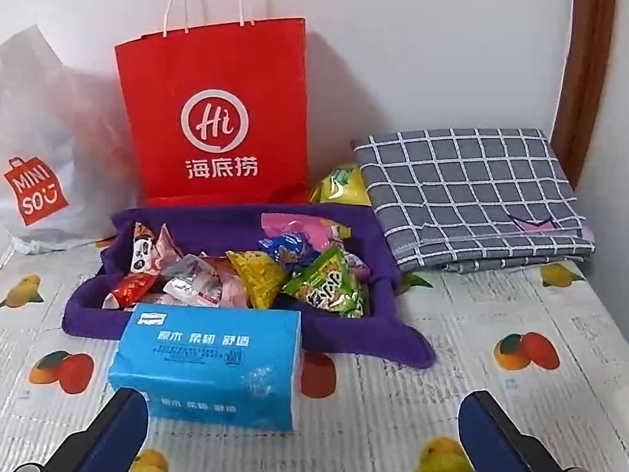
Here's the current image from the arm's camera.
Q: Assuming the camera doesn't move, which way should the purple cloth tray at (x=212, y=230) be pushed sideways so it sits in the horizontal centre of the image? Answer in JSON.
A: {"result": "right"}
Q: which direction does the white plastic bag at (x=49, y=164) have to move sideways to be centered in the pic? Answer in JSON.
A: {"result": "right"}
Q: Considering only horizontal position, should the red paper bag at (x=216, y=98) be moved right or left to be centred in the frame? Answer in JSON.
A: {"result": "right"}
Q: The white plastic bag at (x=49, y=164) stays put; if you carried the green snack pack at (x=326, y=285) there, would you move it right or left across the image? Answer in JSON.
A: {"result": "left"}
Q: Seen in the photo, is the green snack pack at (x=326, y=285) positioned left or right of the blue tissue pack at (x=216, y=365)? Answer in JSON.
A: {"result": "right"}
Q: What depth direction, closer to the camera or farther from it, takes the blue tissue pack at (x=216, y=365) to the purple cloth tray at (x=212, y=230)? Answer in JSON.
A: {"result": "farther"}
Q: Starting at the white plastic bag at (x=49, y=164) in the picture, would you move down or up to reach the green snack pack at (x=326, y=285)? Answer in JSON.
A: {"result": "down"}
